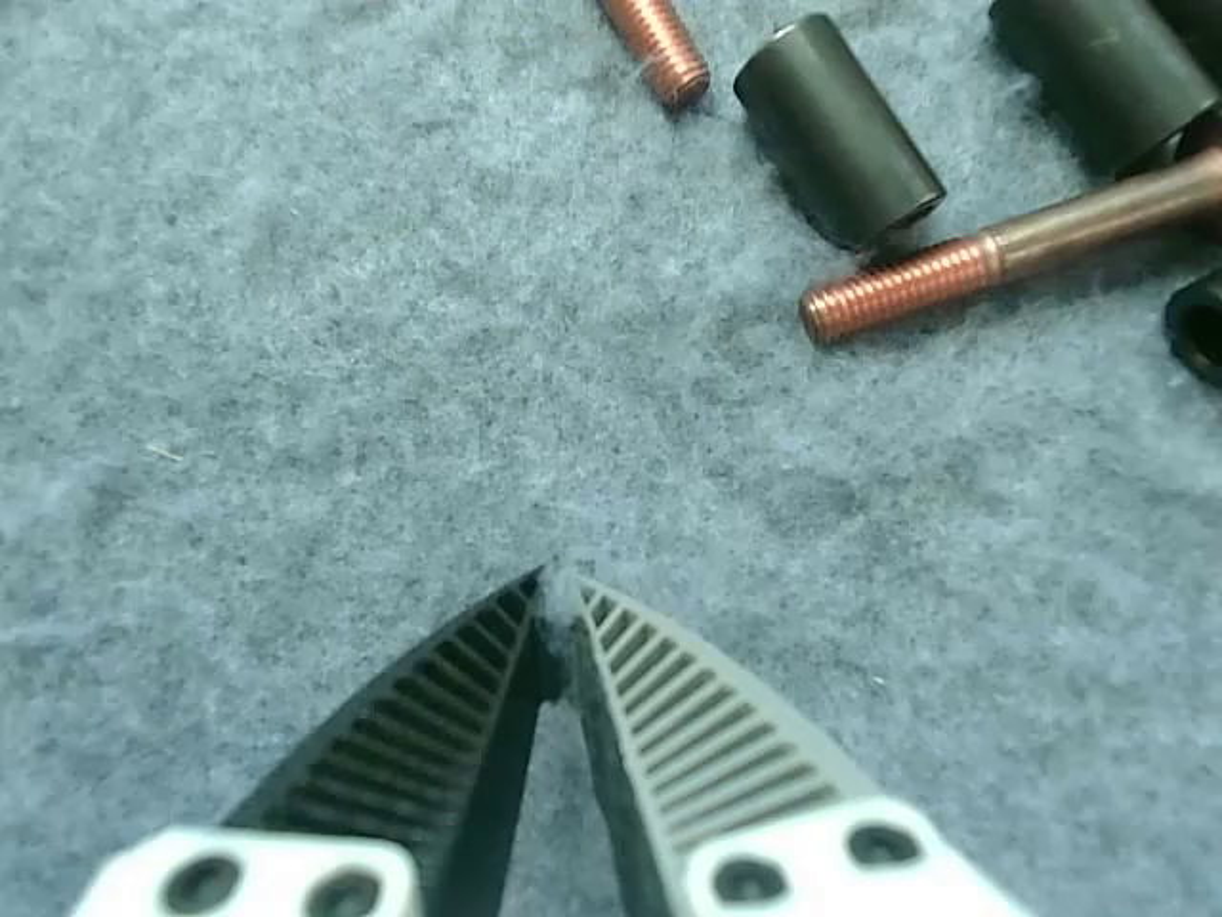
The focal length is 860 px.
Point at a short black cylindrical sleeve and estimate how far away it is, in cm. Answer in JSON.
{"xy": [841, 130], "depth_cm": 12.7}
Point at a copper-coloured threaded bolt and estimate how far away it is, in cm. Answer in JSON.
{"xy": [1012, 247], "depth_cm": 13.0}
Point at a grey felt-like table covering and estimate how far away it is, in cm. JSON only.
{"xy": [289, 308], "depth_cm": 14.3}
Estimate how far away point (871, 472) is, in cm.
13.6
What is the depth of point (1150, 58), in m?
0.13
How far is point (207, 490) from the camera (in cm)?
14.0
